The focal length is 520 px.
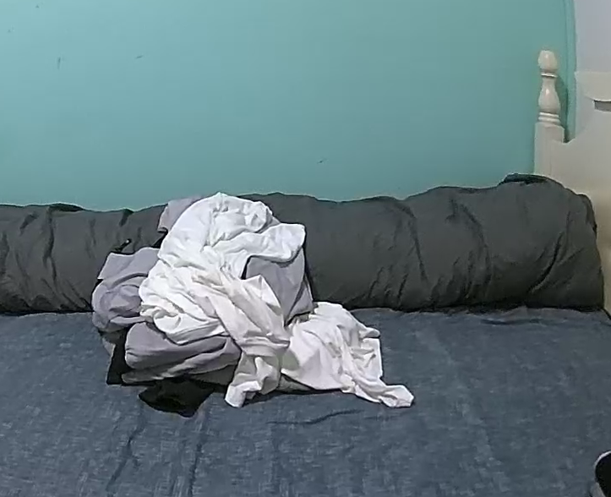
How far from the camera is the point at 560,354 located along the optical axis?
90.3 centimetres

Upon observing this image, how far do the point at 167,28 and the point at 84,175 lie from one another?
0.457 meters

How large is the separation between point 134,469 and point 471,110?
1.170 meters

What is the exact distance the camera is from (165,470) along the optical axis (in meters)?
0.640

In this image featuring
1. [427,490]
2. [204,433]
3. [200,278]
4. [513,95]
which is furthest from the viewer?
[513,95]

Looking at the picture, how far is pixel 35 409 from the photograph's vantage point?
29.53 inches

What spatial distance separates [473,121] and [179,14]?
78.9cm

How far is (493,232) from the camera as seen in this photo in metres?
1.055

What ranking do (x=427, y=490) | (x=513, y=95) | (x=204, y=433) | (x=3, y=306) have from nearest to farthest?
(x=427, y=490) → (x=204, y=433) → (x=3, y=306) → (x=513, y=95)

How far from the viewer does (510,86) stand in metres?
1.289

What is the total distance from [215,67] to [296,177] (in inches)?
13.79

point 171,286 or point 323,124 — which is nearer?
point 171,286

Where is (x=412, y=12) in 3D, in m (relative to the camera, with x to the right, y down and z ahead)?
(0.292, -0.612, 1.232)

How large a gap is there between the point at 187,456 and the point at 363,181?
0.901 meters

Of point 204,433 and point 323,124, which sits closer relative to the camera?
point 204,433

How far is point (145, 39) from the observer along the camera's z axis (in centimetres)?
122.8

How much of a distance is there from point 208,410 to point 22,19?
3.743 feet

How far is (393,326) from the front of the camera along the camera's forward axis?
102.7 centimetres

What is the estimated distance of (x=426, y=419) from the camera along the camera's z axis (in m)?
0.749

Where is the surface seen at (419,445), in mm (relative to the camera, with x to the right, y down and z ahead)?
(170, 270, 695)

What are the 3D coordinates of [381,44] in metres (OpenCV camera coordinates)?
(0.208, -0.525, 1.260)

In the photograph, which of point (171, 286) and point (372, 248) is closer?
point (171, 286)

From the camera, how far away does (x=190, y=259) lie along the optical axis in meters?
0.894
